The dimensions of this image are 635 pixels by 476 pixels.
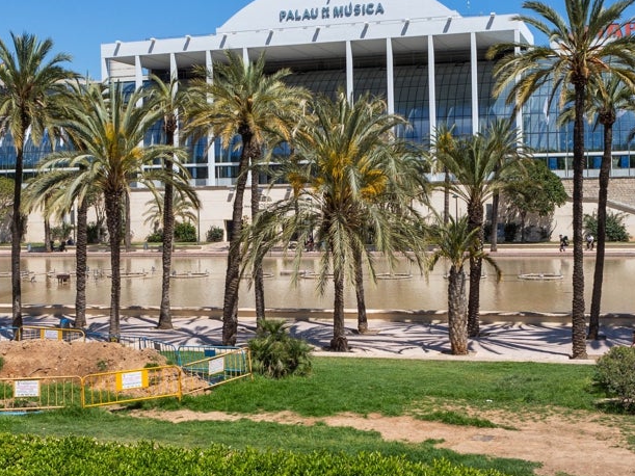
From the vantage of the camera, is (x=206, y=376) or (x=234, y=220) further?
(x=234, y=220)

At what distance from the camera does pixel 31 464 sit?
11070mm

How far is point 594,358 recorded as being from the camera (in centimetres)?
2564

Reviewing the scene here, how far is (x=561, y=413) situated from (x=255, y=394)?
6042mm

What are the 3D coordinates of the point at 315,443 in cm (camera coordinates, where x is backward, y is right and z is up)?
(-1490, -6, -332)

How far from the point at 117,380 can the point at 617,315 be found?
2134 centimetres

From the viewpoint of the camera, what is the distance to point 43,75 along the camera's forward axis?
27.8 metres

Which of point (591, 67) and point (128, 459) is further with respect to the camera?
point (591, 67)

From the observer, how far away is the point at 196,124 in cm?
2759

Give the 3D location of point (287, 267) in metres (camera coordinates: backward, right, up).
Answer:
(-58.03, -1.98, -1.88)

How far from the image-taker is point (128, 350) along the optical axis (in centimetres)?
2120

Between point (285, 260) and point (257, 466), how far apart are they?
51.1m

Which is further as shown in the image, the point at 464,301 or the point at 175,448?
the point at 464,301

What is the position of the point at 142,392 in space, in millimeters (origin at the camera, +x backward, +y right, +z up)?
(-19073, -3725, -3292)

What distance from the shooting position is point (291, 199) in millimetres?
25677

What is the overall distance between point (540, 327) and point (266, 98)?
12713mm

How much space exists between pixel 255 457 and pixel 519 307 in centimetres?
2986

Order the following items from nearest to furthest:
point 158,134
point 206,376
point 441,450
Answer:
point 441,450
point 206,376
point 158,134

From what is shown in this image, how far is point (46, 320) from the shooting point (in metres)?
33.8

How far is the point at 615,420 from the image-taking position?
17.3m

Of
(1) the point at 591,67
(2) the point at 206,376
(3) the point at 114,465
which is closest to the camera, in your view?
(3) the point at 114,465

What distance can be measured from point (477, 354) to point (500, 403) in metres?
8.06

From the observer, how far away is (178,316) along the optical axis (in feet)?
114
